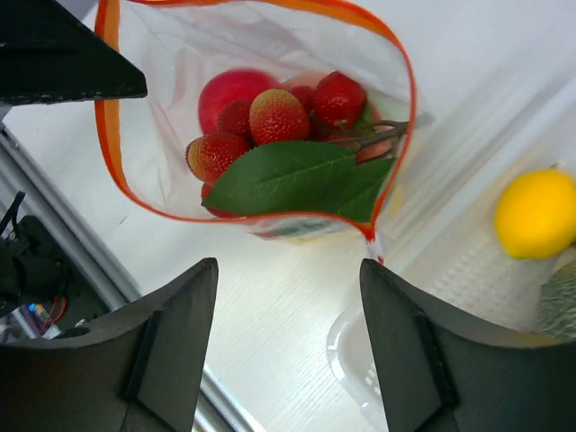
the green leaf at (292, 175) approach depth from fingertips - 1.7 in
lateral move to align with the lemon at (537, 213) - right: 8.5 in
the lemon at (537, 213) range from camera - 11.9 in
